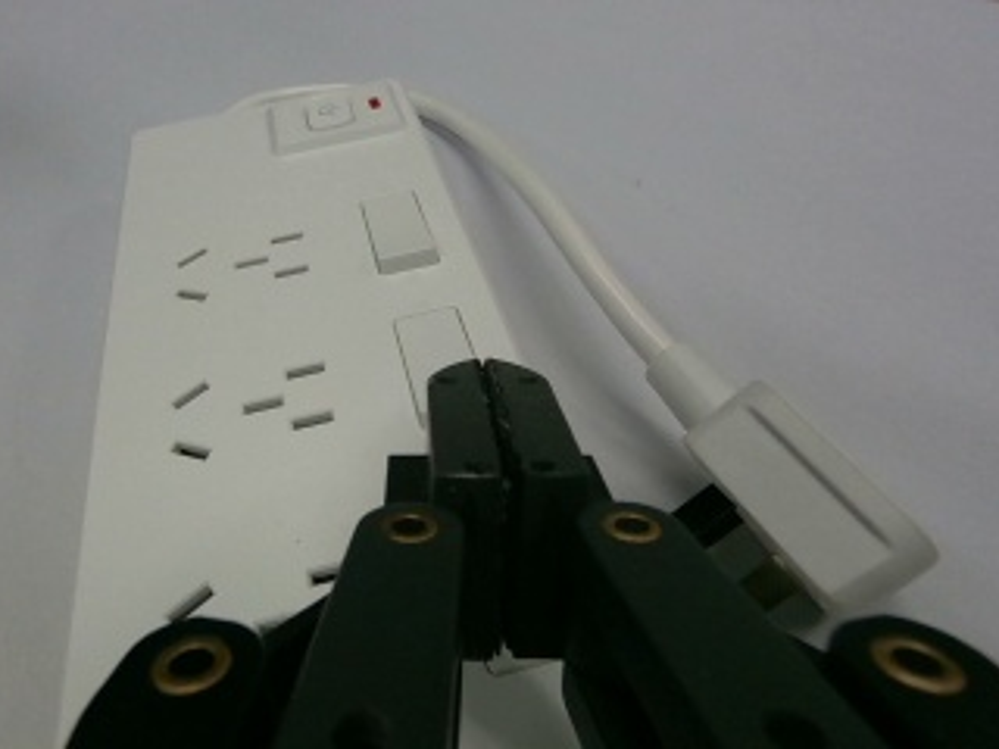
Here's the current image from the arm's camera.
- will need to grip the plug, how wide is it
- 1.6 centimeters
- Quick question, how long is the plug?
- 5.1 centimeters
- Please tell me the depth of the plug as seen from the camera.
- 9.5 centimeters
